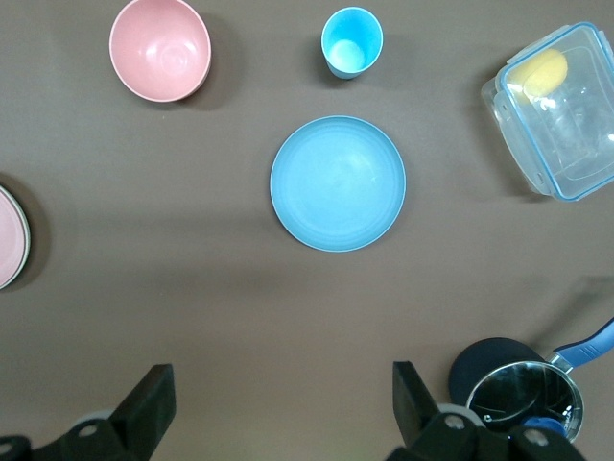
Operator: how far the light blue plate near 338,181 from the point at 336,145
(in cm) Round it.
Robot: 5
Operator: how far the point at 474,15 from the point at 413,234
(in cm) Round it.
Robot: 33
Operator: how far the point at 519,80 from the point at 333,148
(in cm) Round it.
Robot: 26
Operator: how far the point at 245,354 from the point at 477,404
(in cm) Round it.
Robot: 37
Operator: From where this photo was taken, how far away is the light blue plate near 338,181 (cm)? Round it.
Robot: 56
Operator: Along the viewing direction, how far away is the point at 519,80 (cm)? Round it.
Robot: 48
